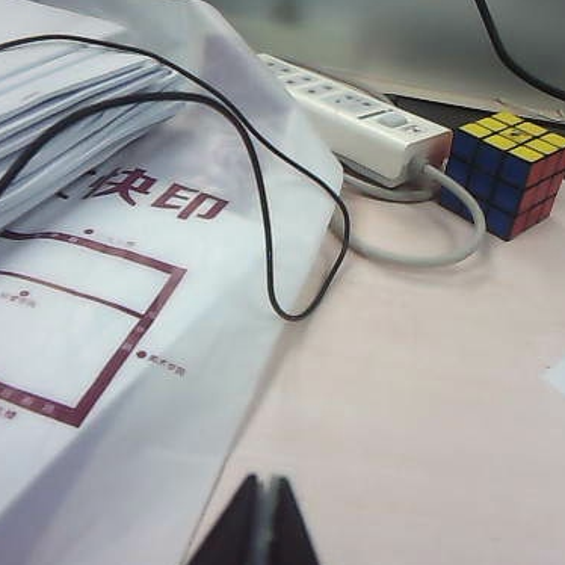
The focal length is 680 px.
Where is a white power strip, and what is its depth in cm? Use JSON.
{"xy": [378, 139], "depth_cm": 45.0}
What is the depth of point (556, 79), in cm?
64.7
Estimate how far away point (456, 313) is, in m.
0.369
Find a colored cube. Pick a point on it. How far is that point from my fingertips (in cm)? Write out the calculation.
Where the fingertips would meet: at (266, 488), depth: about 9.5 cm
Colored cube: at (509, 162), depth: about 41.9 cm
Forward = object depth - fingertip depth = 41.9 - 9.5 = 32.4 cm
Right of the fingertips: about 11.7 cm
Down from the fingertips: about -6.9 cm
Straight-line distance = sqrt(forward^2 + right^2 + down^2) = sqrt(32.4^2 + 11.7^2 + (-6.9)^2) = 35.1 cm
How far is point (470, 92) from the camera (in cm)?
66.3
